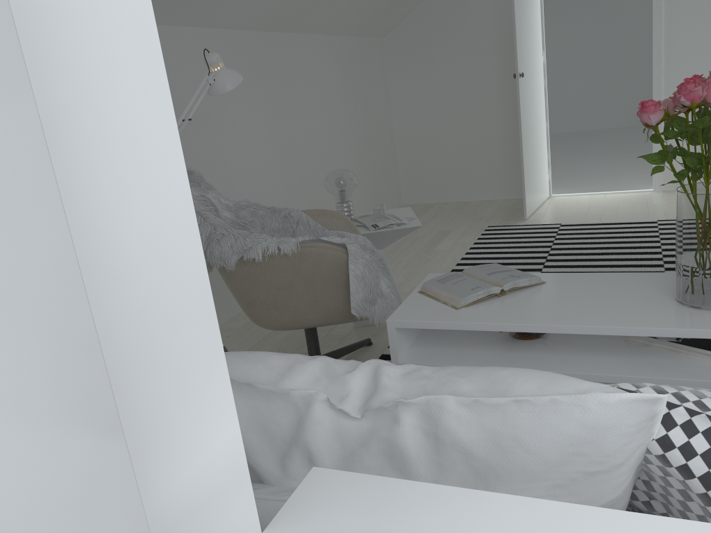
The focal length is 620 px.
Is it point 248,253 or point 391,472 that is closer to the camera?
point 391,472

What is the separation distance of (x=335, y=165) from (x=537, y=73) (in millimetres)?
1917

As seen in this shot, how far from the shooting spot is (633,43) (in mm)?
9965

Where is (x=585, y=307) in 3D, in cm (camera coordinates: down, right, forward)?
(11, 65, 173)

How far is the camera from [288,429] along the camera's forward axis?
2.35 feet

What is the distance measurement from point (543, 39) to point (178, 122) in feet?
14.1

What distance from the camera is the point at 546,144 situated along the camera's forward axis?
555cm

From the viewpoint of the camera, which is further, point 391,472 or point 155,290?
point 391,472

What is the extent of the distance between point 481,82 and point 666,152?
14.3 ft

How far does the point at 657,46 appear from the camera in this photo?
16.5 feet

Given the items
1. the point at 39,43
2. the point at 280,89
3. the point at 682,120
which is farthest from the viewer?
the point at 280,89

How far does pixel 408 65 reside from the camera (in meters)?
5.88

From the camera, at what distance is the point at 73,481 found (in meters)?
0.18

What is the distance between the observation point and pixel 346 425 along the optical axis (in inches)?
27.5

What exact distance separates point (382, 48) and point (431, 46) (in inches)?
18.4

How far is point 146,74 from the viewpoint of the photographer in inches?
11.8

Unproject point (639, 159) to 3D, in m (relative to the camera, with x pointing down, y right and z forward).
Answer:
(-1.23, 3.26, 7.08)

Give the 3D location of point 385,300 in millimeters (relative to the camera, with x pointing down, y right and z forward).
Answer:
(128, 115, 2340)

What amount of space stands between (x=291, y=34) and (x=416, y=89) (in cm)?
192

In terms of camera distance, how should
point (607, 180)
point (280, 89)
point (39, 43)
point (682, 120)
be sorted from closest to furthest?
1. point (39, 43)
2. point (682, 120)
3. point (280, 89)
4. point (607, 180)

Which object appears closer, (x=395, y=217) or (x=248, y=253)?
(x=248, y=253)

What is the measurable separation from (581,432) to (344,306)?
1835 millimetres

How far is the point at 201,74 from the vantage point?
339 cm
